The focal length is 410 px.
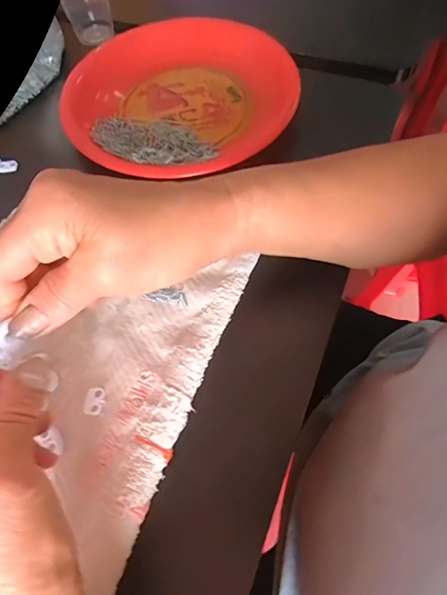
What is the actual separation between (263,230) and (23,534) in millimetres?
171

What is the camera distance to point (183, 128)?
39.5 centimetres

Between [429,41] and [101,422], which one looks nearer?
[101,422]

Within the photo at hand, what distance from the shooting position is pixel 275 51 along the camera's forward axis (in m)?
0.419

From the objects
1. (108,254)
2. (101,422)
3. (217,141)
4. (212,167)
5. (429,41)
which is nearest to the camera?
(108,254)

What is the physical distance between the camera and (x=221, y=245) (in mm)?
207

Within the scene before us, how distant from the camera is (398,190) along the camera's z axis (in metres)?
0.255

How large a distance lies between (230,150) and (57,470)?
0.287 m

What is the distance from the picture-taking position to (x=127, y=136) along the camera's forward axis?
39.4 cm

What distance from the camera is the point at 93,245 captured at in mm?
176

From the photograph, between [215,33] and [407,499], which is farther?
[215,33]

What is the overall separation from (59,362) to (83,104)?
266 millimetres

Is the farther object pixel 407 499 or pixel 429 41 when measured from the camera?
pixel 429 41

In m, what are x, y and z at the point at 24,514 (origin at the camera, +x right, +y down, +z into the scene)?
(-0.076, 0.083, 0.156)

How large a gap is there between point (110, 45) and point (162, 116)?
146mm

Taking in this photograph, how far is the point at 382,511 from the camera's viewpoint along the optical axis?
0.225 m

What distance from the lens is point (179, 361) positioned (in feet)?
0.903

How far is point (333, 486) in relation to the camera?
0.308 m

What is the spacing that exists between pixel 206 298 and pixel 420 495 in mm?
177

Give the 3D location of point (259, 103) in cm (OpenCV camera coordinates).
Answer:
(3.6, -19.4, 40.8)

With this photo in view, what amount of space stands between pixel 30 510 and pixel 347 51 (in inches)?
27.64

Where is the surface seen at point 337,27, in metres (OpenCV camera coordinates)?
(0.169, -0.402, 0.605)

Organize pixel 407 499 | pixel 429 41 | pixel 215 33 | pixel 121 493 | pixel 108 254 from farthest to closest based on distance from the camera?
pixel 429 41 > pixel 215 33 > pixel 121 493 > pixel 407 499 > pixel 108 254
